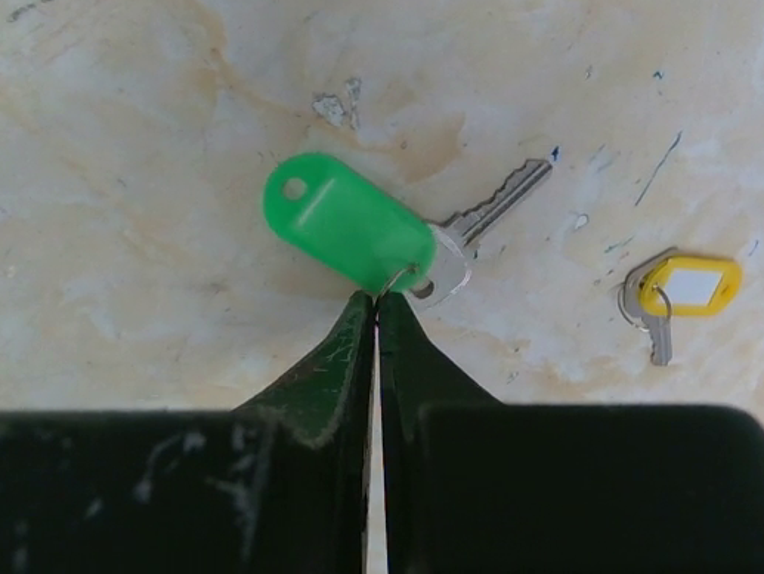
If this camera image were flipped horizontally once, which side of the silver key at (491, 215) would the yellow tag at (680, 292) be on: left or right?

Left.

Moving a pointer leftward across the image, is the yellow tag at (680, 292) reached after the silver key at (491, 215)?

No.

